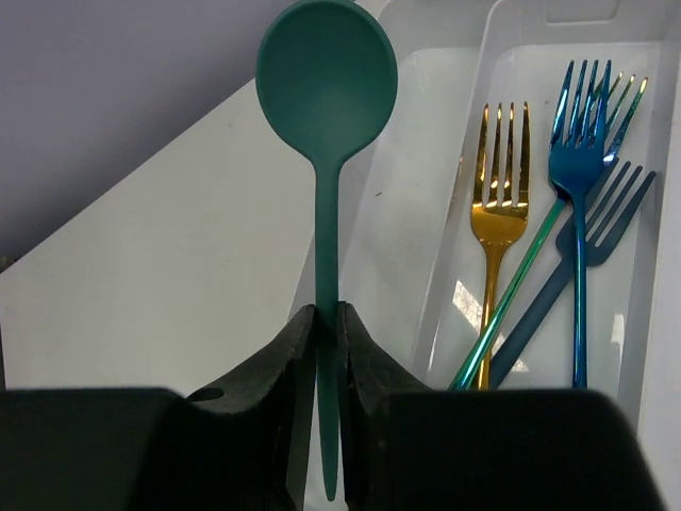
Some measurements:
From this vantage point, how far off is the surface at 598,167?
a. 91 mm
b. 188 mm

b

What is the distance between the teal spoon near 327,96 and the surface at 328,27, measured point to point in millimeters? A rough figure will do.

19 mm

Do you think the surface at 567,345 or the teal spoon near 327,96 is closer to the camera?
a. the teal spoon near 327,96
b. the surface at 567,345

a

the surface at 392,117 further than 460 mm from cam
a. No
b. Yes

a

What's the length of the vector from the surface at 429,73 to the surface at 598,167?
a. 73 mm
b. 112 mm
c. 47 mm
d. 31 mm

b

